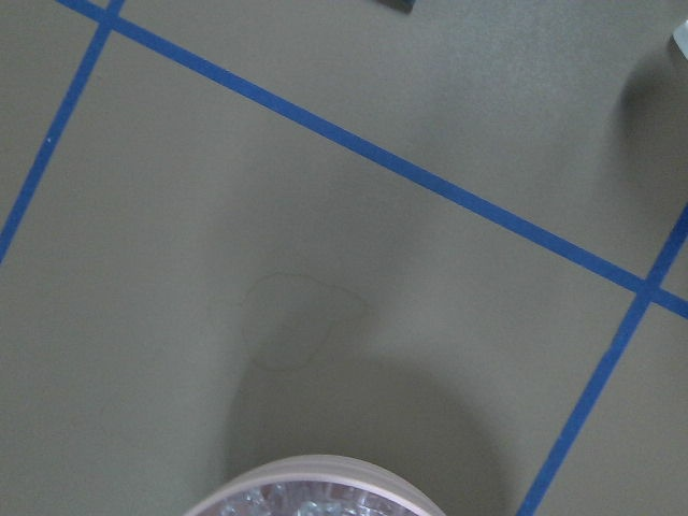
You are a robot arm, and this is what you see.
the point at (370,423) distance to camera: 33.1 cm
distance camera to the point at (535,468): 32.3 cm
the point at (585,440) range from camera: 32.0 cm
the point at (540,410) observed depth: 32.2 cm
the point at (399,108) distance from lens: 32.5 cm
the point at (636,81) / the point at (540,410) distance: 21.8 cm
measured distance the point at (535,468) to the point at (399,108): 25.1 cm
